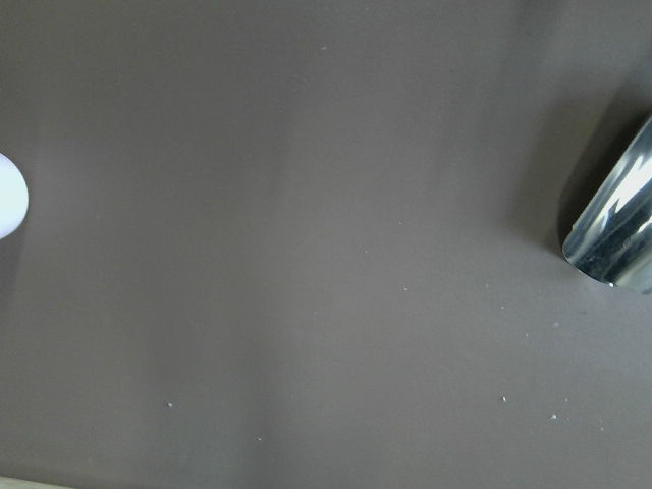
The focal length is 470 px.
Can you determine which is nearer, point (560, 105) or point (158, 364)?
point (560, 105)

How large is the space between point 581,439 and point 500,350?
9.4 cm

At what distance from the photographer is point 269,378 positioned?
1.040 ft

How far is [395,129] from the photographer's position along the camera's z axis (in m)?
0.289

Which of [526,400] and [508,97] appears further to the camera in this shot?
[526,400]

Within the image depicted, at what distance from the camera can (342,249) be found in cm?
30.2

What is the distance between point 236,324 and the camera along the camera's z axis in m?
0.309

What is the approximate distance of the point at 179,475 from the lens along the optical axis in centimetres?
32.8

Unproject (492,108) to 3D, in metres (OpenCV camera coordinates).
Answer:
(0.102, -0.083, 0.289)

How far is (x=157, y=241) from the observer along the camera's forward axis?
29.7cm

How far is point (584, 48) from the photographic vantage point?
285mm

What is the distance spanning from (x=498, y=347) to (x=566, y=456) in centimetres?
10.2

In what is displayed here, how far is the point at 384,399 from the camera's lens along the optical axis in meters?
0.323

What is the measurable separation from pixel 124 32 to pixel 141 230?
11.7 centimetres

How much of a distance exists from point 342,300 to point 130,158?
0.159 meters

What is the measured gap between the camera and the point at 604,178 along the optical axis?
0.300 meters

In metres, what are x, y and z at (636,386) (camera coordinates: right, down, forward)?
(0.217, 0.101, 0.329)

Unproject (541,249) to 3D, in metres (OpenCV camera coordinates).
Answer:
(0.140, 0.004, 0.307)

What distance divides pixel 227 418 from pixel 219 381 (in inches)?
1.08

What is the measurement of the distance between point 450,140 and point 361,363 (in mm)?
157
